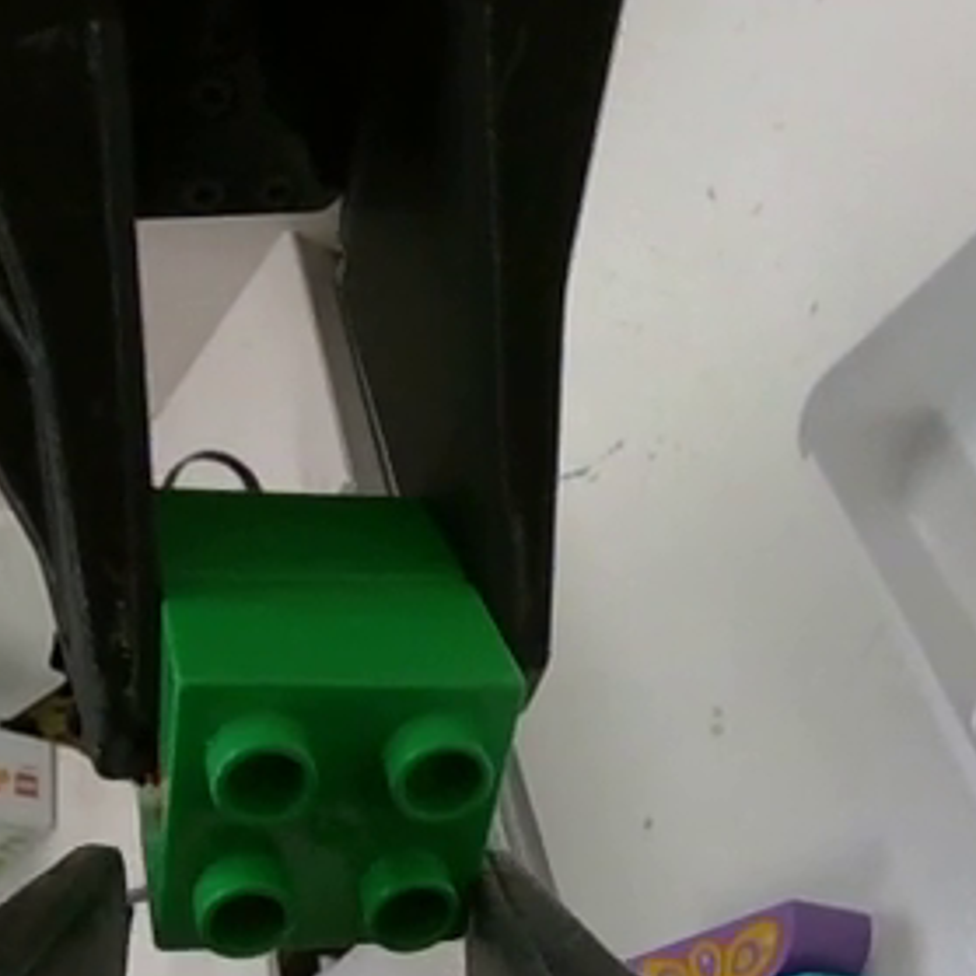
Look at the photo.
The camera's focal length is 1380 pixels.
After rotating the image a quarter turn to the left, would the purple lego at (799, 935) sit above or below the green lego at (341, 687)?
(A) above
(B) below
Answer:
(A)
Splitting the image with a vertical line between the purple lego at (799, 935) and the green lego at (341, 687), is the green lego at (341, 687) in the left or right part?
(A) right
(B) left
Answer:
(B)
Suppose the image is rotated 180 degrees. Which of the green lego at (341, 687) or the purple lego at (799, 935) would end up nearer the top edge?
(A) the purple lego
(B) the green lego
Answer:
(A)
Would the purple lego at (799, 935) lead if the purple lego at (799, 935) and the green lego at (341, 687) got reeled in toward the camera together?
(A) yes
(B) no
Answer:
(B)
